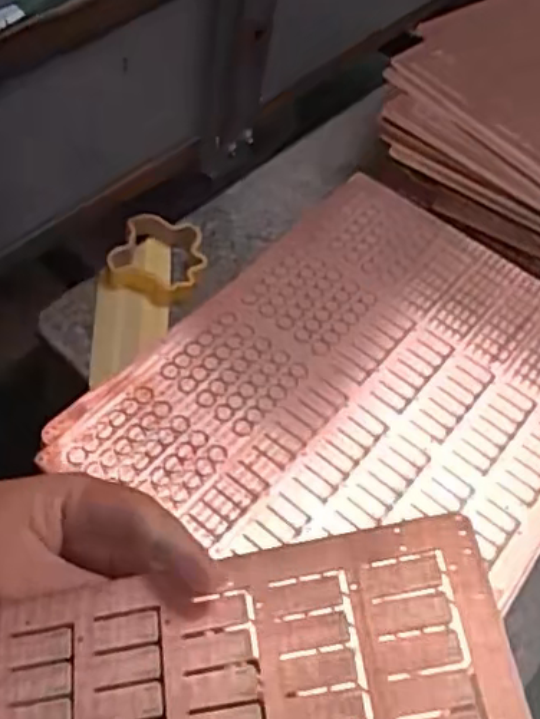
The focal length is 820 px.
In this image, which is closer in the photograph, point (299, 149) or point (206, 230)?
point (206, 230)

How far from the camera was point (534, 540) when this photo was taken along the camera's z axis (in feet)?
1.59

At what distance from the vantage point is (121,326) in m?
0.64

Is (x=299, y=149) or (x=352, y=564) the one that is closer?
(x=352, y=564)

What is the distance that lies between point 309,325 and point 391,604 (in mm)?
303

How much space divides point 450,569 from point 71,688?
125 mm

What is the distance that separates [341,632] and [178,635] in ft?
0.17

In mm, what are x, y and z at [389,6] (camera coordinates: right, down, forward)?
(117, -347, 813)

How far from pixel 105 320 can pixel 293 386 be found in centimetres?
19.5

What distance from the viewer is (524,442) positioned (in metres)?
0.52

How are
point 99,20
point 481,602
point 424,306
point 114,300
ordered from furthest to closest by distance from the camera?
point 114,300
point 424,306
point 99,20
point 481,602

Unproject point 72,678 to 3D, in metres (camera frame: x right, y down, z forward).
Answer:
(-0.064, 0.103, 0.263)

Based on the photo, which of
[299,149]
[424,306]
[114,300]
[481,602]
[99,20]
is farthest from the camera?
[299,149]

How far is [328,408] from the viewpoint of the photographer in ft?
1.68

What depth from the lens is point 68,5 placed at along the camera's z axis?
1.468 ft

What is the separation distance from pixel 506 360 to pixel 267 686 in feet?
1.16

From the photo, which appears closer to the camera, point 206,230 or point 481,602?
point 481,602

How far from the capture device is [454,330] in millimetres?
556

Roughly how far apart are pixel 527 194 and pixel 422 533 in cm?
42.2

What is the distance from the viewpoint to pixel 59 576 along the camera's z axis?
0.29m

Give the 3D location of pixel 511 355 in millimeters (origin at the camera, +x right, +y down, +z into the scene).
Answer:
(157, -3, 553)

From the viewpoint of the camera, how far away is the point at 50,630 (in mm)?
273

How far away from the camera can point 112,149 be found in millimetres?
548
